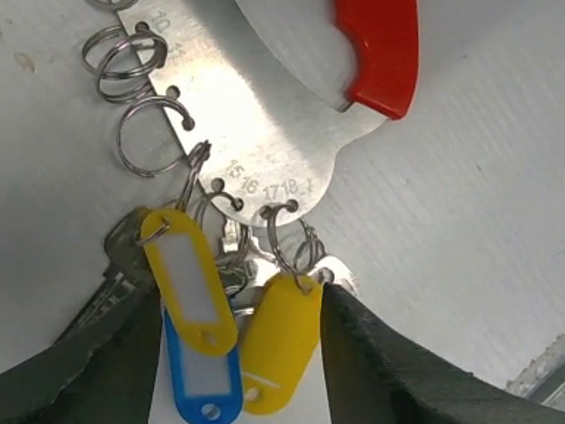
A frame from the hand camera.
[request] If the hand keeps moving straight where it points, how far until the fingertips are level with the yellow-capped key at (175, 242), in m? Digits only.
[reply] 0.02
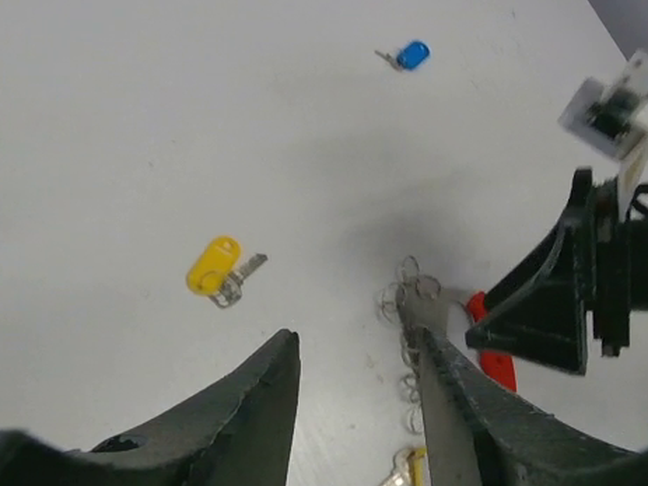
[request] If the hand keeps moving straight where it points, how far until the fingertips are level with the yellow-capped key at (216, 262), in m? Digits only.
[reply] 0.17
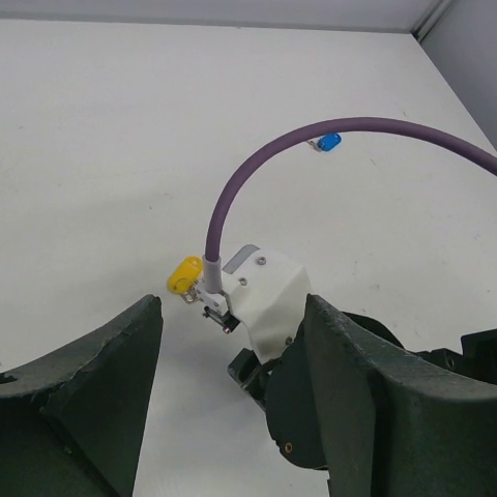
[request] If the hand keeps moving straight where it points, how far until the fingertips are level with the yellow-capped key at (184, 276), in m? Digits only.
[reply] 0.17
